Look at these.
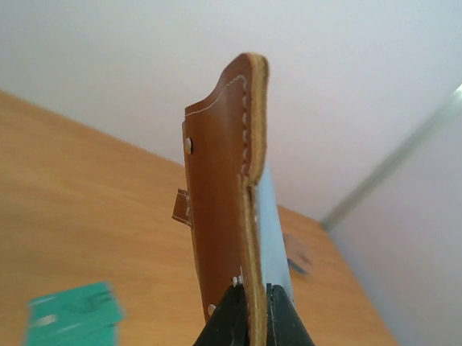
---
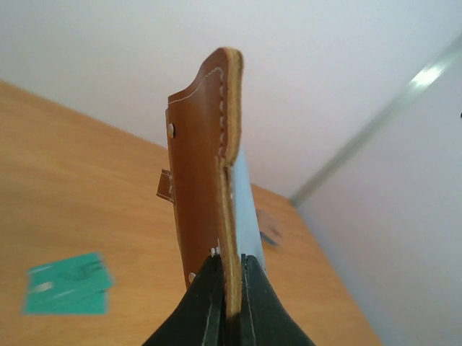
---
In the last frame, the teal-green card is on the left.
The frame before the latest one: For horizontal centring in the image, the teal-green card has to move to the right.
